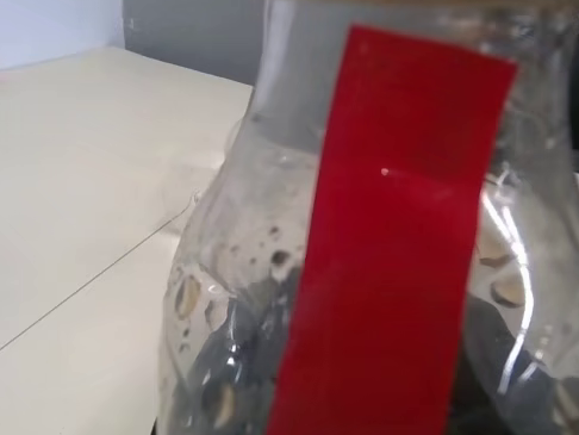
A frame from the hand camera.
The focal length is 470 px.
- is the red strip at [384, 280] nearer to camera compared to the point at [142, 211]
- Yes
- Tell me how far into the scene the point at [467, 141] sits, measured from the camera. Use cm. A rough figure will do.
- Roughly 11 centimetres from the viewpoint.
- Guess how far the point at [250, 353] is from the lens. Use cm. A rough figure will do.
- Estimated at 9 centimetres.
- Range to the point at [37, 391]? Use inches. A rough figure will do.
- It's 10 inches away.
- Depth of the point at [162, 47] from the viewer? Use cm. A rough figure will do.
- It's roughly 83 centimetres from the lens.
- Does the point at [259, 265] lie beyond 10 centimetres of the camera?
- Yes
